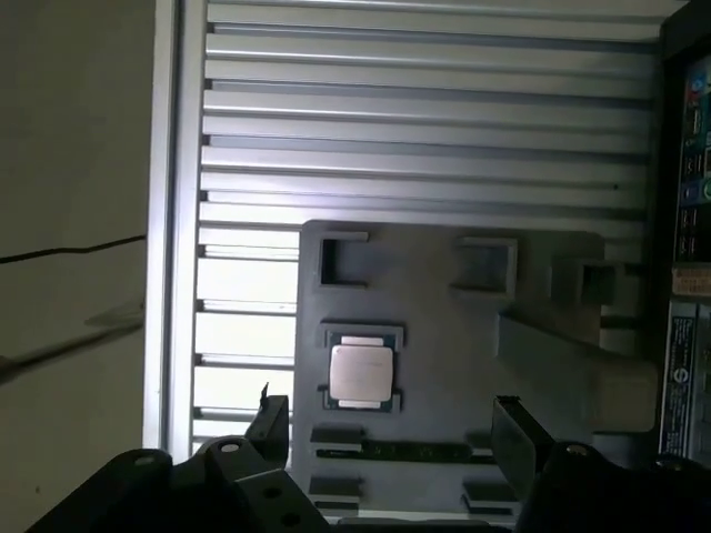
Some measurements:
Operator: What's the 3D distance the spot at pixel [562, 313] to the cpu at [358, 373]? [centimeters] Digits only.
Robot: 15.2
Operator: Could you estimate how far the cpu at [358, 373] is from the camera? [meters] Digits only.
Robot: 0.298
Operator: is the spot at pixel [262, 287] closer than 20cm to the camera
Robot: Nope.
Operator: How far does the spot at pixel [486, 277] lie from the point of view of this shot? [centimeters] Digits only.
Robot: 31.0
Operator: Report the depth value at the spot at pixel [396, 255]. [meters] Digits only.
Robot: 0.310
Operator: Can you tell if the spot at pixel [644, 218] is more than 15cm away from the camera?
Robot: Yep.
